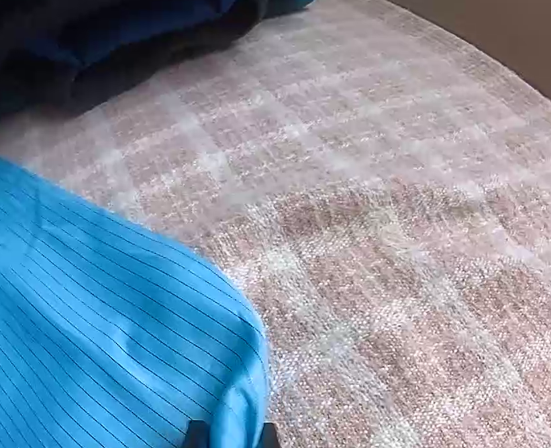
<question>Tell me which of the spot at (95, 269) and the spot at (257, 204) is more distant from the lens. Reply in plain English.</question>
<answer>Seen from the camera, of the spot at (95, 269) and the spot at (257, 204) the further one is the spot at (257, 204).</answer>
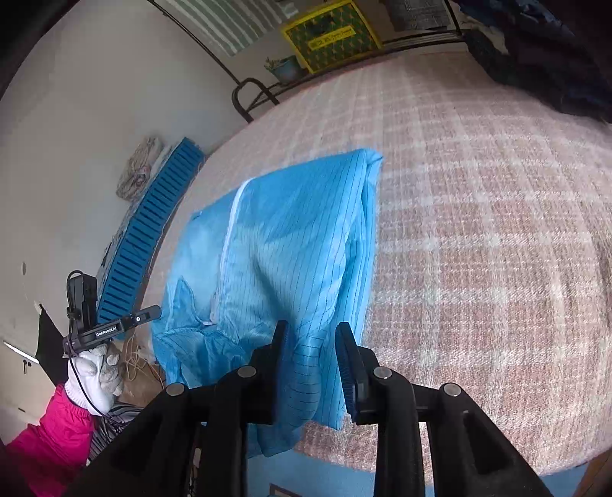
<question>Tell me which of the spot at (204, 97) and the spot at (398, 250) is more distant from the lens. Reply in plain English.</question>
<answer>Seen from the camera, of the spot at (204, 97) and the spot at (398, 250) the further one is the spot at (204, 97).</answer>
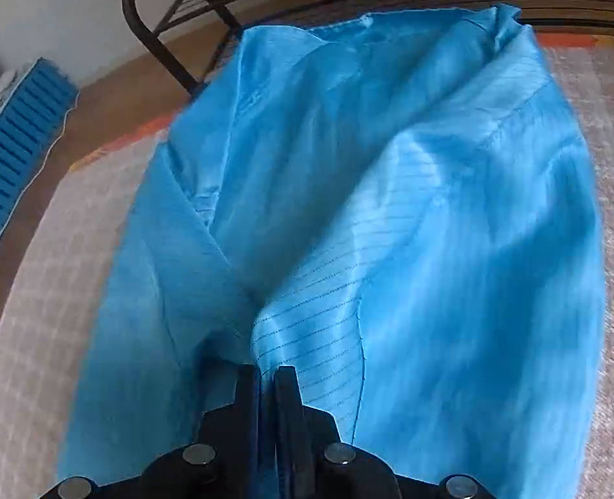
<question>Tell me which of the spot at (117, 452) and the spot at (498, 489) is more distant from the lens. Reply in plain English.</question>
<answer>Seen from the camera, of the spot at (117, 452) and the spot at (498, 489) the further one is the spot at (117, 452).</answer>
